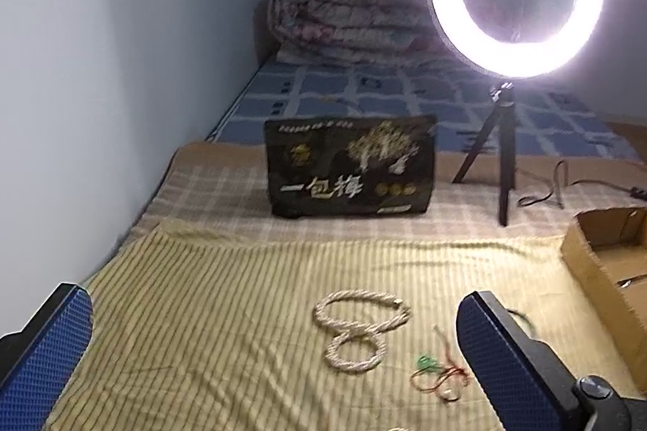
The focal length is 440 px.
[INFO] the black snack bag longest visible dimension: 236 millimeters.
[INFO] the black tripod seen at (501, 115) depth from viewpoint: 572 millimeters.
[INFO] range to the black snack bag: 602 millimeters.
